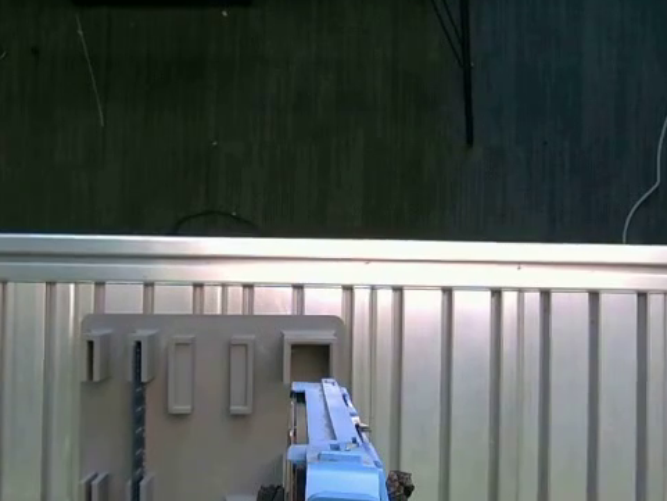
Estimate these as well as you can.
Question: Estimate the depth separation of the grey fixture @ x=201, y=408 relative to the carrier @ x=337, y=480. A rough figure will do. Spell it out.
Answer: twenty-nine centimetres

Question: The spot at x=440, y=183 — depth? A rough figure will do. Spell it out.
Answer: one hundred twenty-eight centimetres

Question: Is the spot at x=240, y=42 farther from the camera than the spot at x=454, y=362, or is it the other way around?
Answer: the spot at x=240, y=42

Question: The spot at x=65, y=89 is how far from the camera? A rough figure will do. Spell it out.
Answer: one hundred twenty-four centimetres

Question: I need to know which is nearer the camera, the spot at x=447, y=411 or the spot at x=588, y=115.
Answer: the spot at x=447, y=411

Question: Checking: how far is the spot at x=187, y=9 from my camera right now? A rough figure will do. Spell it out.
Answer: one hundred twenty-seven centimetres

